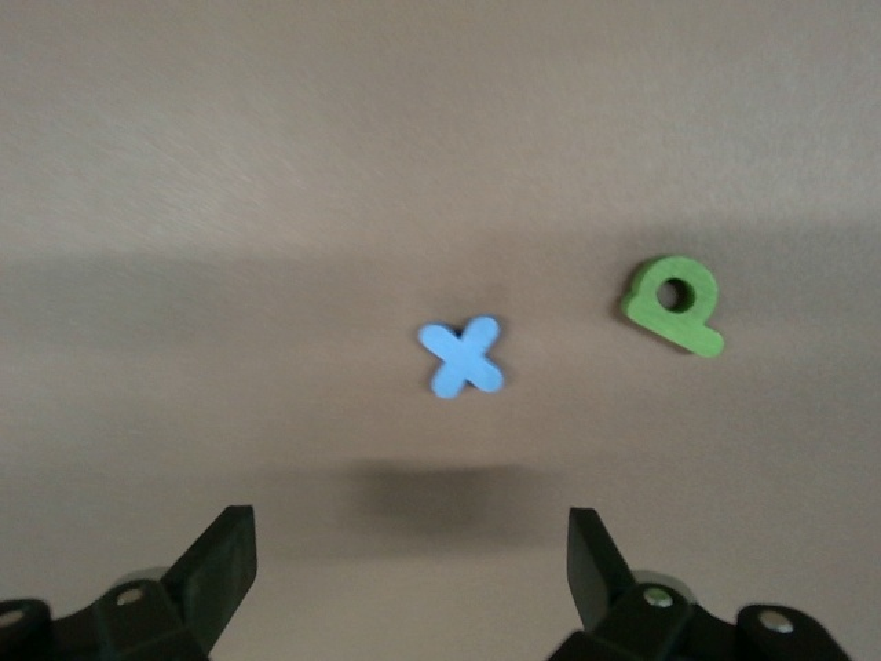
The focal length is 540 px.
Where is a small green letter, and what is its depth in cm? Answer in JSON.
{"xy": [680, 324], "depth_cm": 16.0}
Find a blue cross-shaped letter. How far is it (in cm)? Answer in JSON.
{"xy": [463, 354], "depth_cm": 16.7}
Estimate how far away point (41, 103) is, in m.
0.17
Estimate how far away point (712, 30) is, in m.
0.15
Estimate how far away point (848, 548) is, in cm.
18.0
